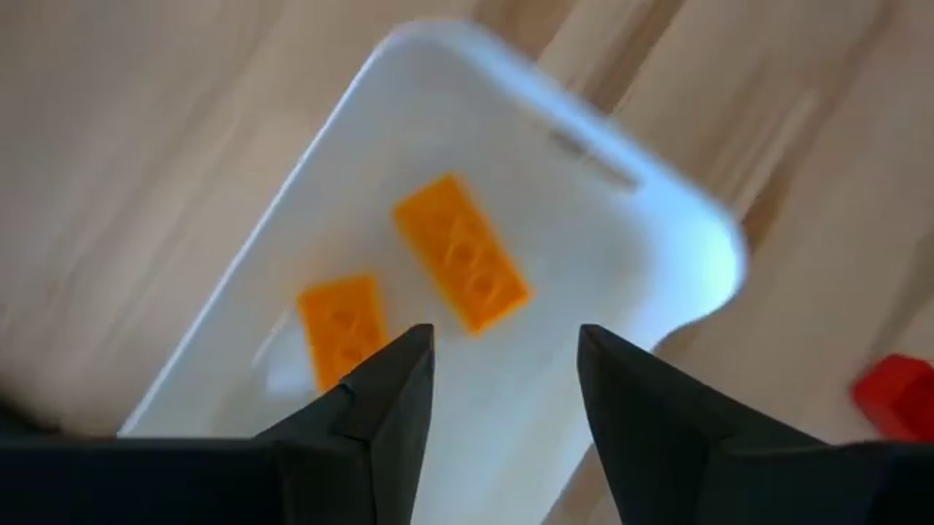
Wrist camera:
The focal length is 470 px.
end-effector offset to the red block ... 20 centimeters right, 9 centimeters down, 11 centimeters forward
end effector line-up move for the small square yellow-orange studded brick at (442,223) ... 2 centimeters left, 0 centimeters up
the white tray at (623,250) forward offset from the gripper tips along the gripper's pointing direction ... 13 centimeters
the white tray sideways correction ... 7 centimeters right
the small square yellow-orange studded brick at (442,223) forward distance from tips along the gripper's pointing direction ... 10 centimeters
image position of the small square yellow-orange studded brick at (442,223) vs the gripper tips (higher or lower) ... higher
